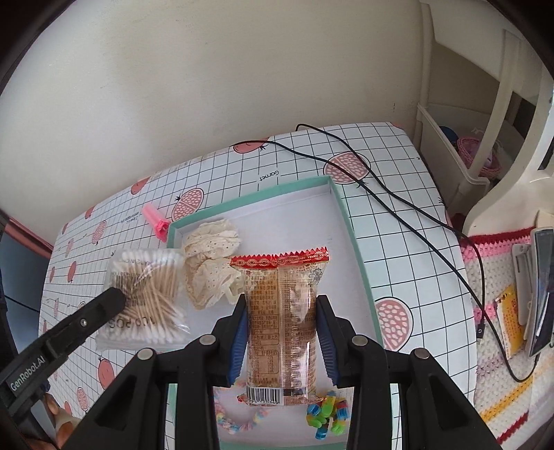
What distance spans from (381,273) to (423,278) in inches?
2.00

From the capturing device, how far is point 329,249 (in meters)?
0.23

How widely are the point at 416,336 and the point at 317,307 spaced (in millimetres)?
146

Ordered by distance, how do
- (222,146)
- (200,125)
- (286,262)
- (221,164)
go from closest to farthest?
(286,262) < (221,164) < (200,125) < (222,146)

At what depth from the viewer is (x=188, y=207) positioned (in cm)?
32.6

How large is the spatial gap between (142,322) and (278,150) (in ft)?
1.01

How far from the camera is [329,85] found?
310 mm

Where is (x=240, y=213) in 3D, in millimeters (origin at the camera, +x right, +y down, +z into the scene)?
(-53, -41, 278)

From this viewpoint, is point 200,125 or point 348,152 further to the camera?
point 200,125

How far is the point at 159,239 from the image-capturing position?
12.42 inches

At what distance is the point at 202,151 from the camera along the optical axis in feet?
1.49

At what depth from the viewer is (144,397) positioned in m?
0.04

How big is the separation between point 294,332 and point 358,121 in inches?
17.18

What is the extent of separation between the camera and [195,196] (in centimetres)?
33.3

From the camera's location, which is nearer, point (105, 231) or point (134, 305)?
point (134, 305)

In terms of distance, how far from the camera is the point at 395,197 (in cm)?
23.7

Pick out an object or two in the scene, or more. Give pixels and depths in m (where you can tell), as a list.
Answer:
- black cable (401,200)
- snack pack (281,332): 0.107 m
- bright bead toy (327,417): 0.133 m
- tray (353,249): 0.206 m

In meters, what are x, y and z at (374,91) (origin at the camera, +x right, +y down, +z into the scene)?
(0.182, -0.297, 0.306)
